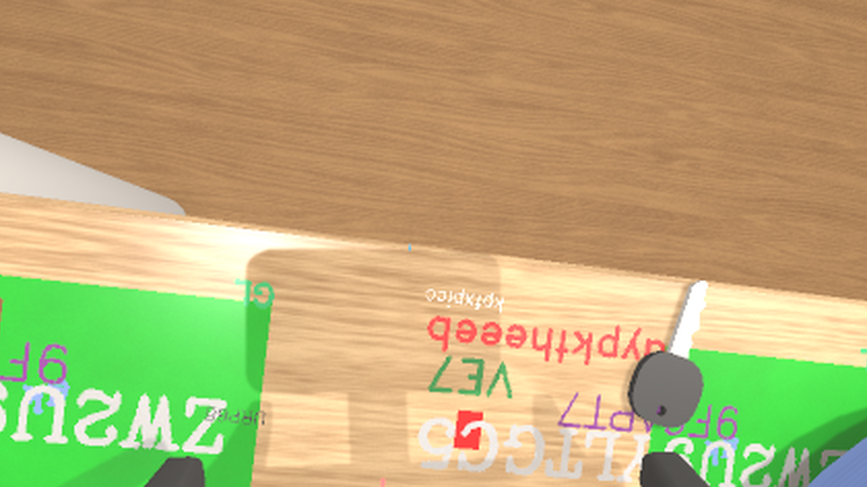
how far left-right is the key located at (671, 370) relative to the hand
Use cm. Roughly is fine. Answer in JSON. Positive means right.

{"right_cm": 10}

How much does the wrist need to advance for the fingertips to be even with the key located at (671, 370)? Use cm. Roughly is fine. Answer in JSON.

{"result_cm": 11}

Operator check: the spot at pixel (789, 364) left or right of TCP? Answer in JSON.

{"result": "right"}

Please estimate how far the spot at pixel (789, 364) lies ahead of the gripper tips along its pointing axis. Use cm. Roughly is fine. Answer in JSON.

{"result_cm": 12}

